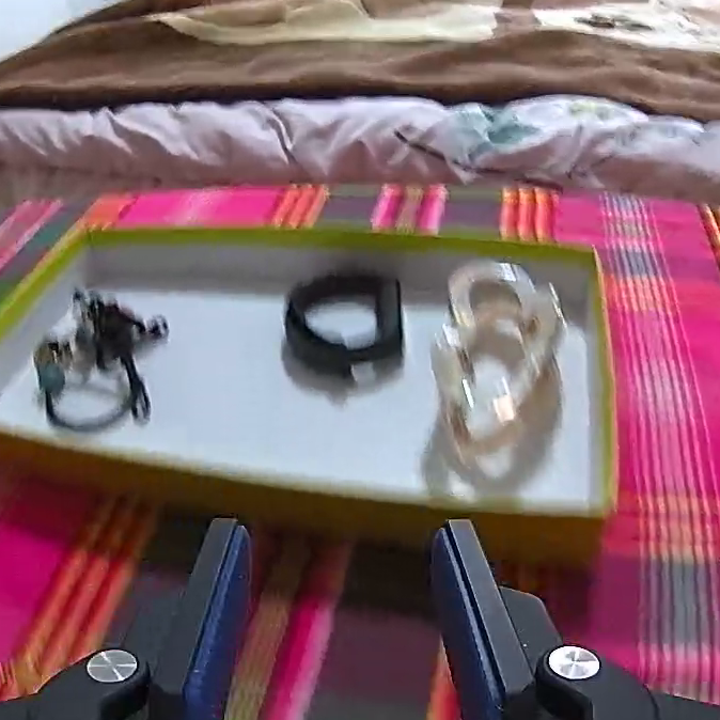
**Question:** Does the black wristband fit in 5in of space side to side?
**Answer:** Yep.

**Question:** How far from the black wristband at x=326, y=355 is the tray at x=248, y=436?
**Answer:** ~1.9in

**Question:** Estimate depth: the tray.
**Answer:** Maybe 10.4in.

